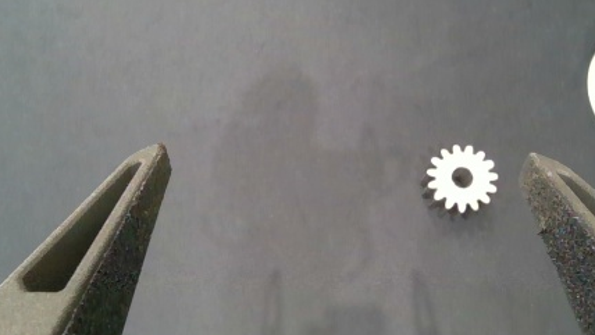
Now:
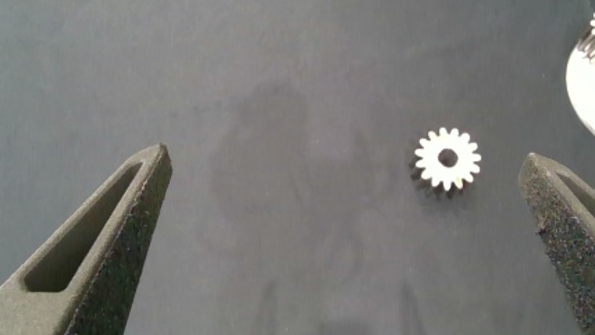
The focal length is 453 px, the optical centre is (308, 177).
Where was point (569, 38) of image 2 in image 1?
[589, 41]
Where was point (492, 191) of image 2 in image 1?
[510, 210]
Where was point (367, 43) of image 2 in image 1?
[374, 53]
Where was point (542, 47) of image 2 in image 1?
[561, 52]
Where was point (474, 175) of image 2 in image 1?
[491, 196]
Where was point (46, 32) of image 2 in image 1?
[38, 49]
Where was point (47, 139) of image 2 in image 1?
[42, 163]
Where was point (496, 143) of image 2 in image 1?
[513, 157]
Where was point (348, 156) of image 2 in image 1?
[355, 174]
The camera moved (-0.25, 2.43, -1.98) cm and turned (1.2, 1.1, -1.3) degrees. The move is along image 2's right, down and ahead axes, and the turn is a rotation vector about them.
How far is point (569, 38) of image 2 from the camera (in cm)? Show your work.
In image 1: (589, 41)
Lens distortion: small
With the camera's turn undone = (589, 41) rotated by (-1.2, -1.1, 1.3) degrees = (578, 59)
Shift in y = 59 - 38 = 21 px
Pixels from centre = 59 - 177 = -118 px
Depth = (focal length * move down - pixels from centre * move ahead) / shift = (453 * 2.43 - (-118) * (-1.98)) / 21 = (1100.79 - 233.64) / 21 = 867.15 / 21 = 41.3 cm
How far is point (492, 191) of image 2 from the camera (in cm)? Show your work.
In image 1: (510, 210)
Lens distortion: small
With the camera's turn undone = (510, 210) rotated by (-1.2, -1.1, 1.3) degrees = (499, 224)
Shift in y = 224 - 191 = 33 px
Pixels from centre = 224 - 177 = 47 px
Depth = (focal length * move down - pixels from centre * move ahead) / shift = (453 * 2.43 - 47 * (-1.98)) / 33 = (1100.79 - (-93.06)) / 33 = 1193.85 / 33 = 36.2 cm
